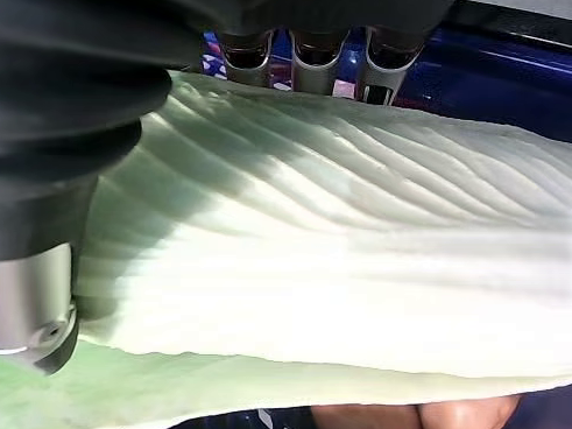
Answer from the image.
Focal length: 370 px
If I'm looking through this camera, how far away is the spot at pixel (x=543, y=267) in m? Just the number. 0.09
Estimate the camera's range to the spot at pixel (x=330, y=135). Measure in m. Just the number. 0.10
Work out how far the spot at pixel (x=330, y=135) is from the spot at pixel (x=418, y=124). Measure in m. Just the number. 0.03
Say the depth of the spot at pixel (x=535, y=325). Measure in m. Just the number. 0.09
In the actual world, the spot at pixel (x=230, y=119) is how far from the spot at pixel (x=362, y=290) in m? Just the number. 0.05
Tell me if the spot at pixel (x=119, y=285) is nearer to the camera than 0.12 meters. Yep
